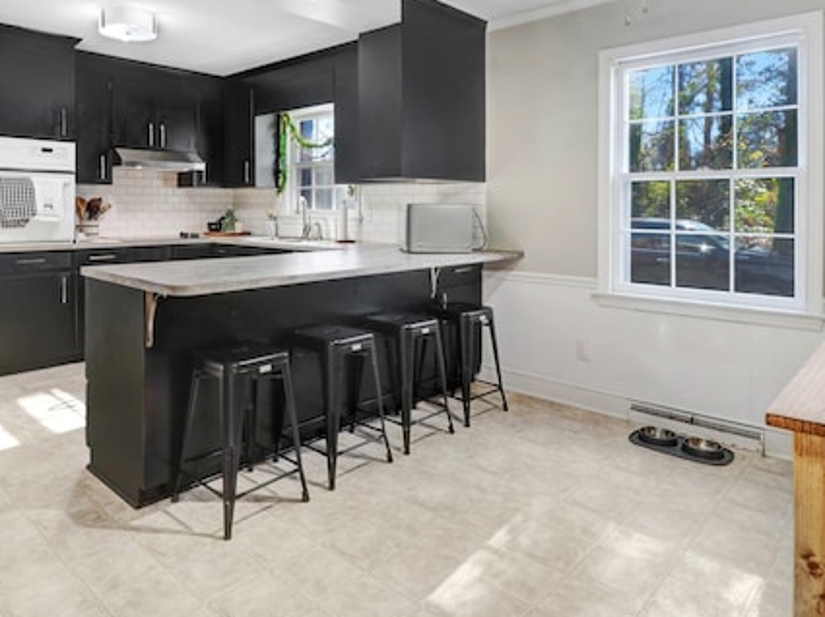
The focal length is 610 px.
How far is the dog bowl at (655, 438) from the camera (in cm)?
321.1
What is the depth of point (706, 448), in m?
3.043
